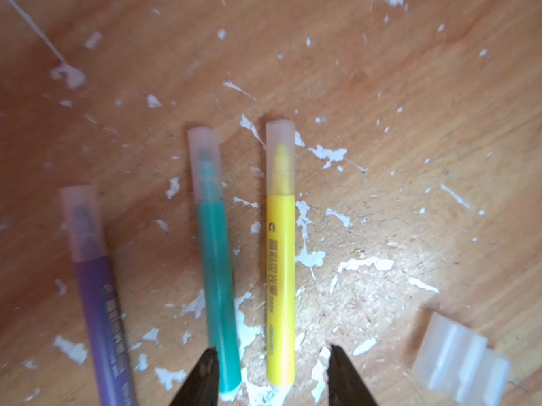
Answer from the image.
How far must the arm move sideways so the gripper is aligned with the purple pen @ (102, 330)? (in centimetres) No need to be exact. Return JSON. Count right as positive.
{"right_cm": -9}
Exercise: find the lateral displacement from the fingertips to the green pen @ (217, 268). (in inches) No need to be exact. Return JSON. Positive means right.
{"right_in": -1}
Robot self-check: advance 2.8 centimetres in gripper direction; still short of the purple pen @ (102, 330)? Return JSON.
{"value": true}
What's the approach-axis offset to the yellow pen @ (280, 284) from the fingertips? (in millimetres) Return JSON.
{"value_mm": 49}
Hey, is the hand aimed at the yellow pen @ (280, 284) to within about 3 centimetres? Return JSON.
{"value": true}
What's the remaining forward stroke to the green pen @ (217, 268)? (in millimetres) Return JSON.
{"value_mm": 53}
